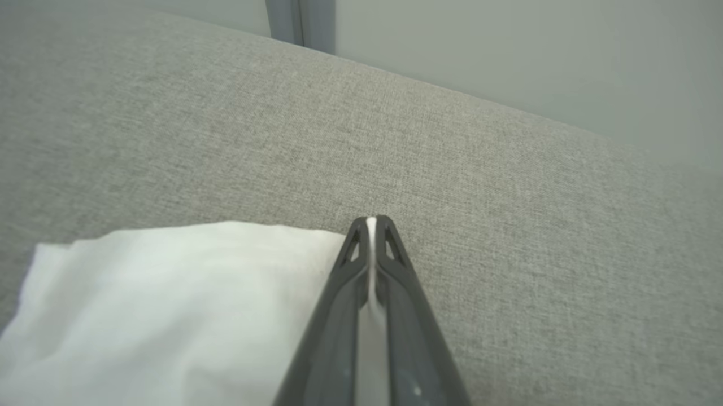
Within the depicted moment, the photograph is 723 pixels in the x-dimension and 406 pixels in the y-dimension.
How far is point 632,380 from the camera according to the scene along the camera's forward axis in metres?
0.11

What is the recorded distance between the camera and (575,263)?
0.419 ft

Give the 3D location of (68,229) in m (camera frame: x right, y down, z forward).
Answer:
(-0.113, 0.011, 0.103)

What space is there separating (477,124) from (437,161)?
0.04m

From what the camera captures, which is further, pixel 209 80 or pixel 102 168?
pixel 209 80

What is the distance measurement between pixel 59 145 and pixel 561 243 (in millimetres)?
234

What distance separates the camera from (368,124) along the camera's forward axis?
0.484 ft

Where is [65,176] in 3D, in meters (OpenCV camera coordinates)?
(-0.123, -0.011, 0.111)

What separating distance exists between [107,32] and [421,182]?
0.658 ft

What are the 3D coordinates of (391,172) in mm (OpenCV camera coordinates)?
(15, -14, 135)

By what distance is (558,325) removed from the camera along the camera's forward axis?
11.4 centimetres

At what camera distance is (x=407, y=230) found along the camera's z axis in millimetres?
122

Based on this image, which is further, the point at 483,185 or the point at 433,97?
the point at 433,97

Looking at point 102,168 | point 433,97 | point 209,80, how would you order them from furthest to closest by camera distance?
point 433,97 → point 209,80 → point 102,168

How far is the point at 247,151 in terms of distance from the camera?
12.8 cm

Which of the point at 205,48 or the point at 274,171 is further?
the point at 205,48

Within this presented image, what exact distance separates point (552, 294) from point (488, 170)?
0.213ft

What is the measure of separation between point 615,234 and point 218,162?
0.20 metres

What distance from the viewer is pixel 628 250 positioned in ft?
0.45

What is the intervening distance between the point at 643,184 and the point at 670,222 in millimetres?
26

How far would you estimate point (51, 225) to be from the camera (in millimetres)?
102

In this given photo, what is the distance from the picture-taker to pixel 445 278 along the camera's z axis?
0.12 m

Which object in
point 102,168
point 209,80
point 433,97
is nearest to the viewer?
point 102,168
